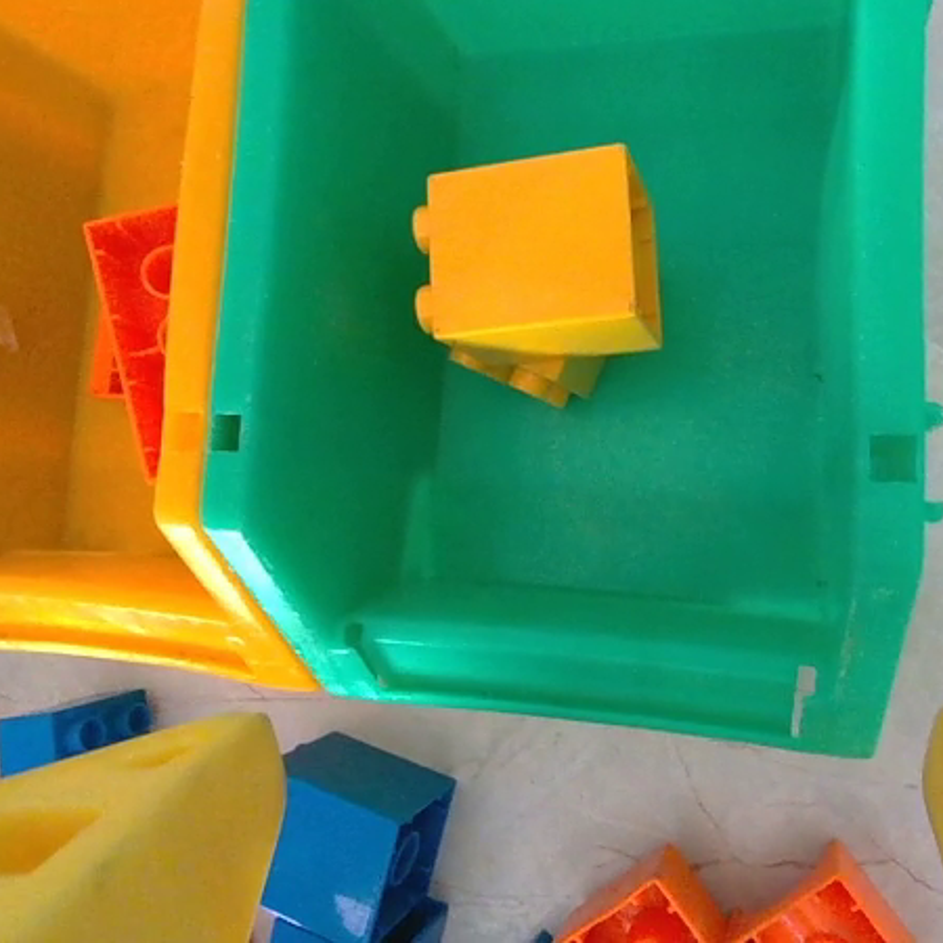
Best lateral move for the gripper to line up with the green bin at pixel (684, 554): right.
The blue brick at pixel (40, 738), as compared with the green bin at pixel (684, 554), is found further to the left in the image.
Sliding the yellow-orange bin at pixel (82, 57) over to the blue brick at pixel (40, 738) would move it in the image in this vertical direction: down.
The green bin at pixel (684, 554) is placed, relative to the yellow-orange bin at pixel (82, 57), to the right in this shot.
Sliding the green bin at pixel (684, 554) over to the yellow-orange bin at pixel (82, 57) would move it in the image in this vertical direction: up.
